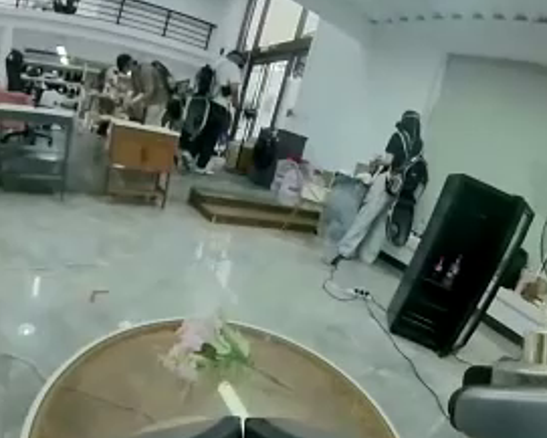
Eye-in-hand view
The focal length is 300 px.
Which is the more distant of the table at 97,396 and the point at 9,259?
point at 9,259
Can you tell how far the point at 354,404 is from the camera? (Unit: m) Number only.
0.52
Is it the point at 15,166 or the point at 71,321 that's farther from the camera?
point at 15,166
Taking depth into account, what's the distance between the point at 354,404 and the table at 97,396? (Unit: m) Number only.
0.47
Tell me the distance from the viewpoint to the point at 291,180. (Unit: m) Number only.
3.88
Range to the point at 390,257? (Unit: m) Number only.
3.43
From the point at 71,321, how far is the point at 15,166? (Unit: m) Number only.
2.13
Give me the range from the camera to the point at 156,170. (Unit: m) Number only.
2.71
